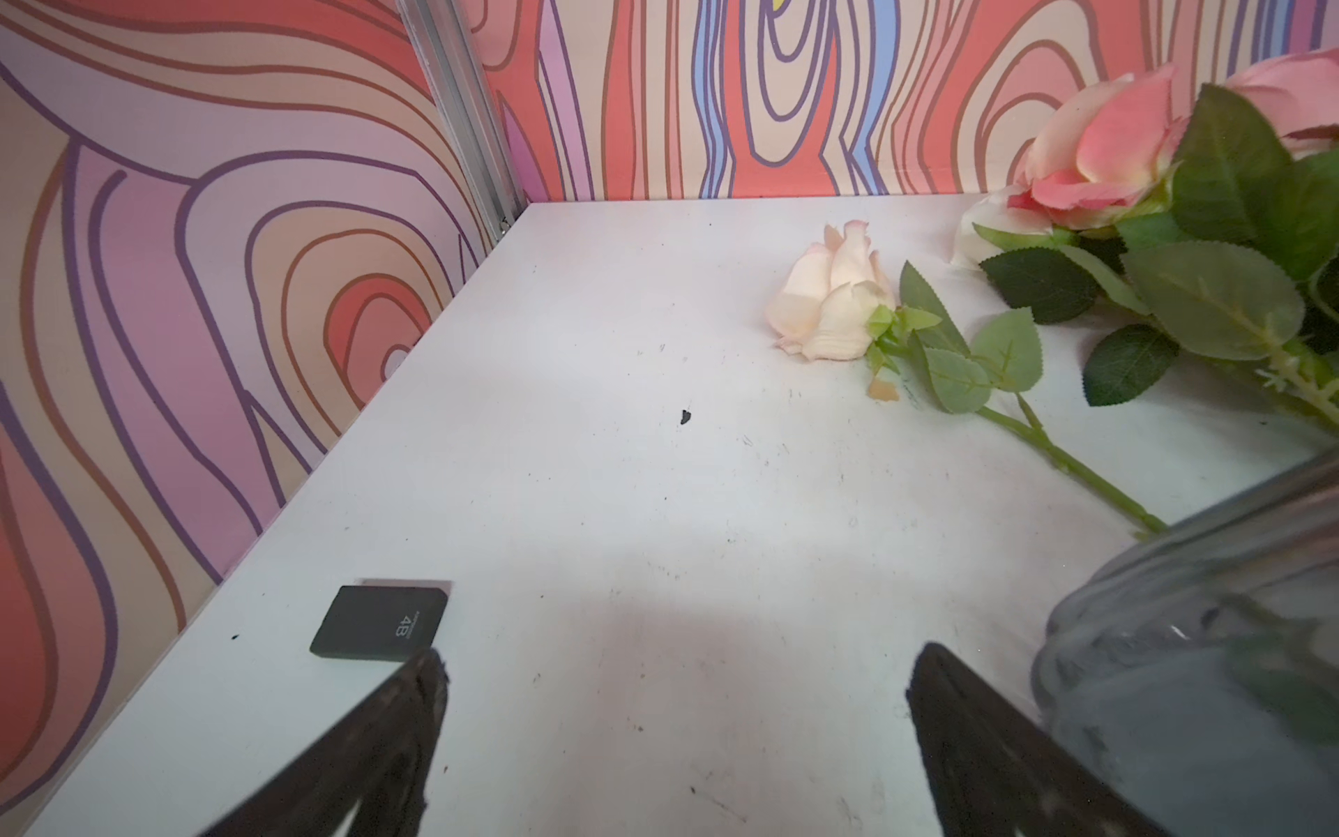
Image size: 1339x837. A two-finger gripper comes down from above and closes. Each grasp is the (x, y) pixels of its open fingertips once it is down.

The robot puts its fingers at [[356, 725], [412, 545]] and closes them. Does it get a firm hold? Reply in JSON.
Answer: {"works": true}

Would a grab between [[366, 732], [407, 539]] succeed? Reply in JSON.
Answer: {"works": true}

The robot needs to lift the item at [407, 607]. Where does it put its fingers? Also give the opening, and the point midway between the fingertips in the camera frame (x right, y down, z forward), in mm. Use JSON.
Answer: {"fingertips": [[353, 695], [409, 567]], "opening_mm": 47, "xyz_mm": [-118, 82, 190]}

